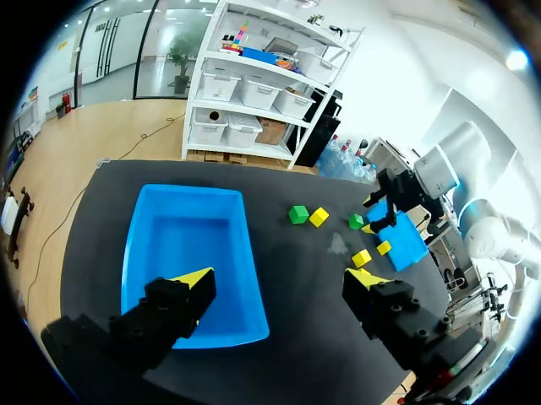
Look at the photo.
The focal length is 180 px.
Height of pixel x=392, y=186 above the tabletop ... 0.179 m
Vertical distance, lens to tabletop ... 0.279 m
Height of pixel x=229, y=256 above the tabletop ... 0.000 m
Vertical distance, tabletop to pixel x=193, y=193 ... 0.067 m
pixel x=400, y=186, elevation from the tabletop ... 0.188 m
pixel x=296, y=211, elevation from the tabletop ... 0.026 m
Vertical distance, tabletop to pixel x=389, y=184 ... 0.179 m
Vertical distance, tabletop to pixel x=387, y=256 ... 0.000 m
